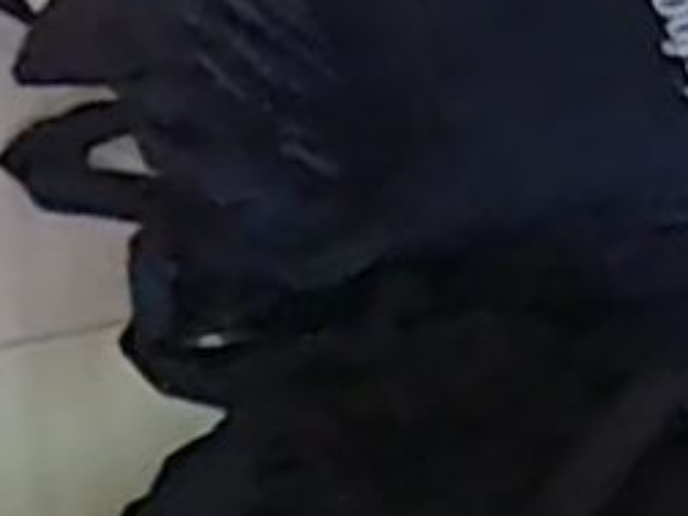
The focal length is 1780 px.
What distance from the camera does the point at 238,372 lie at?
3.893 feet

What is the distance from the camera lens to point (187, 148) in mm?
1198

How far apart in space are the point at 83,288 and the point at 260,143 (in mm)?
203

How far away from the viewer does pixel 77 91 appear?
1476mm

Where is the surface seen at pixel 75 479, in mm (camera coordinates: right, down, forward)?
(-171, 142, 1154)

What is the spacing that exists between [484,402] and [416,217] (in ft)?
0.749

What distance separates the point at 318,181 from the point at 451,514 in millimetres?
322

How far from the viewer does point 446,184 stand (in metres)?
1.163

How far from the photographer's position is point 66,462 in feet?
3.820

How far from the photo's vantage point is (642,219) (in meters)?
1.162

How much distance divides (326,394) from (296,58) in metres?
0.259

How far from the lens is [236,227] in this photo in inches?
47.05

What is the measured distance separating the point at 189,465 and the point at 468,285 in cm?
26.0

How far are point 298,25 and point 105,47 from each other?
37.6 cm

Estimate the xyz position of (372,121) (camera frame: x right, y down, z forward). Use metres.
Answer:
(0.019, -0.089, 1.165)

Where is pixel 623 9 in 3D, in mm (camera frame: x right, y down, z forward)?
(208, -185, 1319)

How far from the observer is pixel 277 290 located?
119.2cm

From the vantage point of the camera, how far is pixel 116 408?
1193 mm
